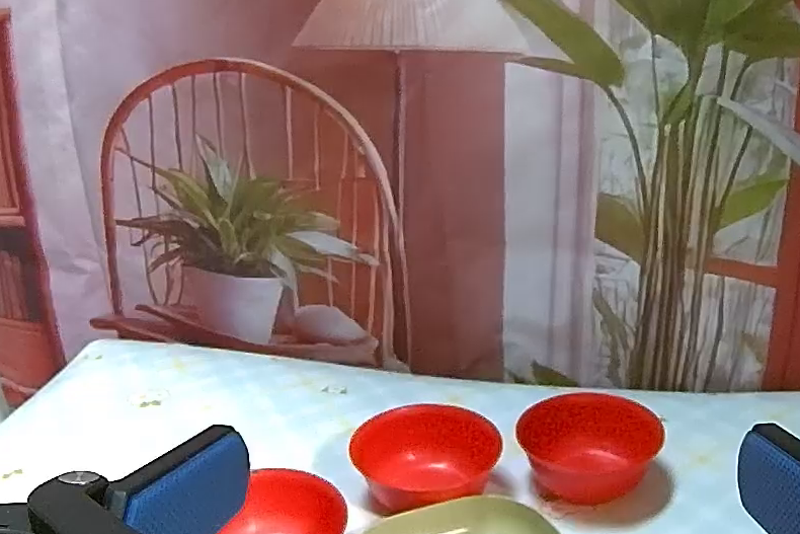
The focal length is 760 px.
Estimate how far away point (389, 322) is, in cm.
86.6
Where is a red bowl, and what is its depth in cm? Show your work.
Pixel: (587, 442)
Endpoints: (523, 448), (660, 448)
Apparent span = 660 - 523 = 137 px
Actual span ~ 11.2 cm
Depth = focal length * actual span / apparent span = 760 * 11.2 / 137 = 62.1 cm
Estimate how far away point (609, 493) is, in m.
0.563
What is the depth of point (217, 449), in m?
0.115
